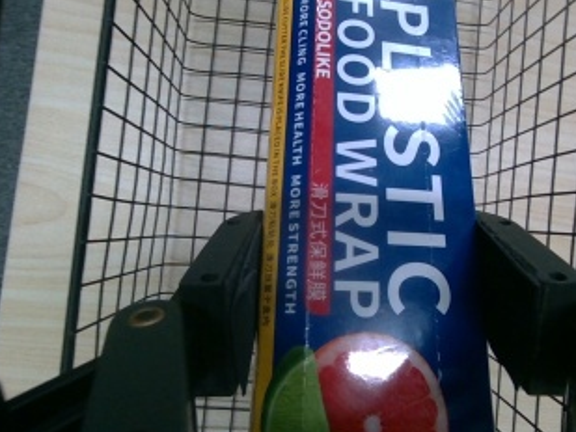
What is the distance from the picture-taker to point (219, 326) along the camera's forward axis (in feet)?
0.240

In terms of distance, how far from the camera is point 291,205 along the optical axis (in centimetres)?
8.7

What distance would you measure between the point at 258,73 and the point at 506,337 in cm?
16.0

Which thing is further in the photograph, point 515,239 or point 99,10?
point 99,10

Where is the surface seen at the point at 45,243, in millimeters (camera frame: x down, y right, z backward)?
(12, -109, -194)

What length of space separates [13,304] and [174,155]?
9.8cm

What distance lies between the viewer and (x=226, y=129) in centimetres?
19.3

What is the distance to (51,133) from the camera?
0.640 feet

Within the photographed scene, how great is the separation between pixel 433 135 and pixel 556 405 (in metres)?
0.182

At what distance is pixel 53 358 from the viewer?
19.3 centimetres

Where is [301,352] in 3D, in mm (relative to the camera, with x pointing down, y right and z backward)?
(26, 3, -77)

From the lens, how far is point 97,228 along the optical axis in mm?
193

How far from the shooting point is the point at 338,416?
0.072 m

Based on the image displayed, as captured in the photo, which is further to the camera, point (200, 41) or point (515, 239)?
point (200, 41)

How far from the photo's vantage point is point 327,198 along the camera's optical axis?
0.282 feet

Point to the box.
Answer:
[379,224]

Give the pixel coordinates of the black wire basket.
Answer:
(163, 133)

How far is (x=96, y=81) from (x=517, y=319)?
121 millimetres

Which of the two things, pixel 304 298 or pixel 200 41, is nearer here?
pixel 304 298
